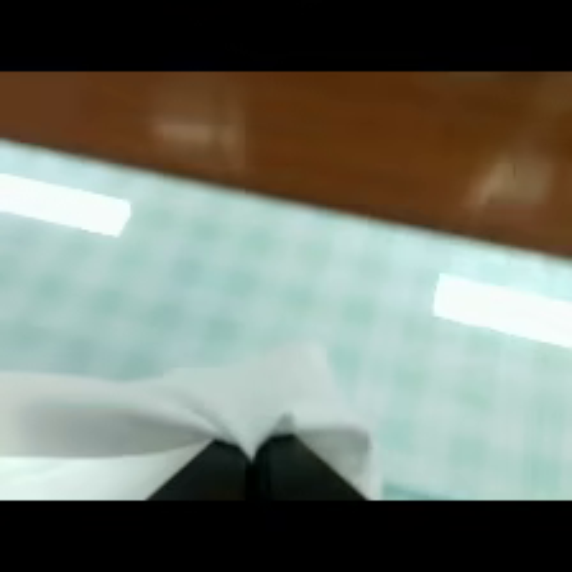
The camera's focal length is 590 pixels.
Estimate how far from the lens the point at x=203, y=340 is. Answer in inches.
28.8 in, roughly.
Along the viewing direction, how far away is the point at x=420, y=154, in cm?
The camera is 87.5 cm from the point at x=420, y=154.
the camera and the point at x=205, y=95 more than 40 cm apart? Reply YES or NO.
YES.
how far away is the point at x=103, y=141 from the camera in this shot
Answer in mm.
It's 908 mm away.
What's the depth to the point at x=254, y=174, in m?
That's 0.862 m.
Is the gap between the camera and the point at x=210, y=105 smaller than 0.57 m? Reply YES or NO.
NO.
